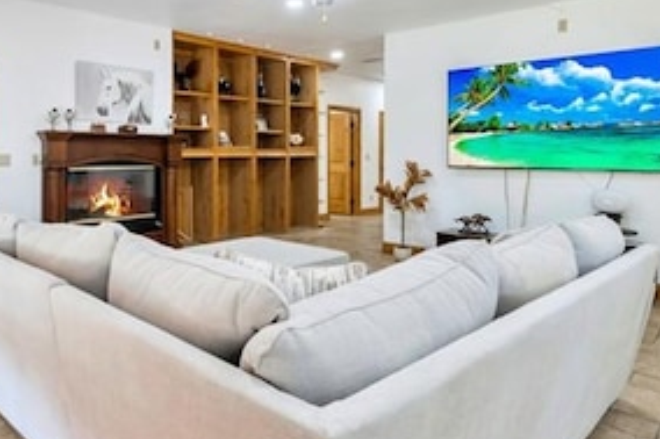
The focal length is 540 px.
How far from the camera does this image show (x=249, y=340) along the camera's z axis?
117 cm

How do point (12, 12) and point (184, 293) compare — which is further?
point (12, 12)

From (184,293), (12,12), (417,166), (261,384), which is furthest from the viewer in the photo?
(417,166)

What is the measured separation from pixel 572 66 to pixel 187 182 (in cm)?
411

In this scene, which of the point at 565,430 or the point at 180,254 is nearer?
the point at 180,254

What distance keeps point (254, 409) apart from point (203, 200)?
5551 mm

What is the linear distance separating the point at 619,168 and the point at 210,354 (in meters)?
4.56

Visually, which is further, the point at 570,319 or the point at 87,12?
the point at 87,12

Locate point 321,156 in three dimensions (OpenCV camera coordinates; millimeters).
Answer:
(-225, -1052, 8602)

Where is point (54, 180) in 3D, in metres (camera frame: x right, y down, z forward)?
(-2.53, -0.36, 4.51)

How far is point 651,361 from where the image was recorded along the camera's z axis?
134 inches

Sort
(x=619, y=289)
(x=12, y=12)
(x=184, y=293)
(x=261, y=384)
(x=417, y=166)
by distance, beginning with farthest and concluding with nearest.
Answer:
(x=417, y=166), (x=12, y=12), (x=619, y=289), (x=184, y=293), (x=261, y=384)

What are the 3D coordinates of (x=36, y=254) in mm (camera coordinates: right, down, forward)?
(-1111, 128, 1876)

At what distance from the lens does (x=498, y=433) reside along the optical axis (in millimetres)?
1424

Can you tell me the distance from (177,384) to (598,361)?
5.05 feet

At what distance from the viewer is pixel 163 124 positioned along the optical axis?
557cm

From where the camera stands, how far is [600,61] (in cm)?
479

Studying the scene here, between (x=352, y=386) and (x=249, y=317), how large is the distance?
25 centimetres

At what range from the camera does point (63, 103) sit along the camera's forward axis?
15.2ft

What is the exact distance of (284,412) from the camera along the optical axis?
93 centimetres

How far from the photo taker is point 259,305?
3.88 ft

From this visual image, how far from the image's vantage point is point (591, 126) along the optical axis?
4.91 m

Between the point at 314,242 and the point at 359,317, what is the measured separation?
5193mm
